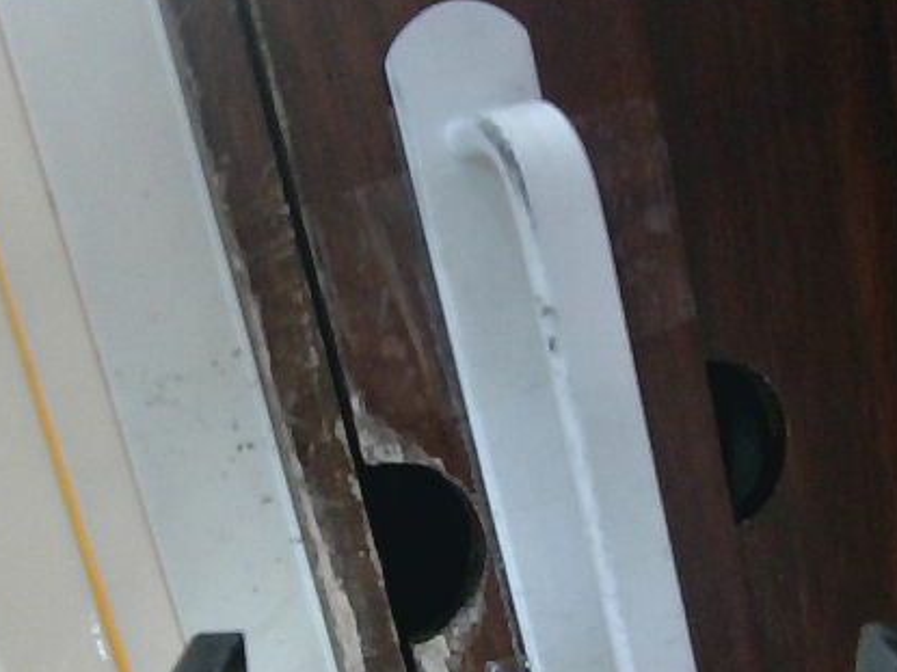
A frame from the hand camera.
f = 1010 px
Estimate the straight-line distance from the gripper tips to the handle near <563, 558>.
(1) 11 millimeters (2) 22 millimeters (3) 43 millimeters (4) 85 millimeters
3
